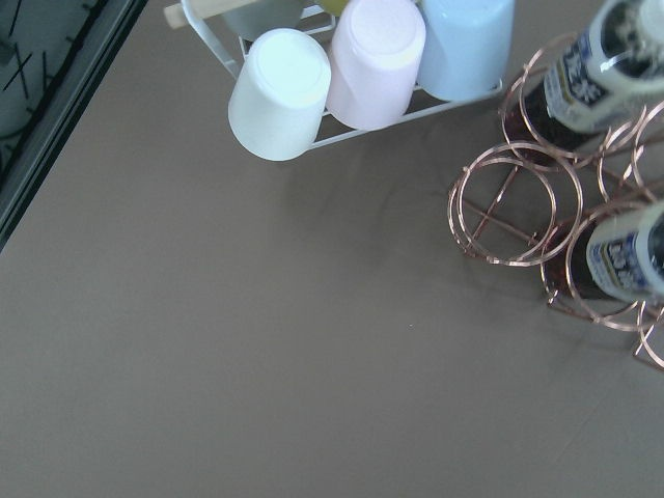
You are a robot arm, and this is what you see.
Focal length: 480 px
Of the tea at pixel (623, 260) and the basket at pixel (503, 213), the more distant from the viewpoint is the basket.
The distance of the basket at pixel (503, 213) from the tea at pixel (623, 260) is about 5.0in.
The real-world distance between point (99, 424) and point (8, 368) is approximately 4.3in.
The Euclidean distance from point (106, 223) to point (476, 420) measures 15.2in.
Point (476, 420) appears at a camera distance of 16.6in.
Relative to the camera, point (99, 424) sits at a depth of 18.1in.
The depth at point (106, 223) is 18.2in.
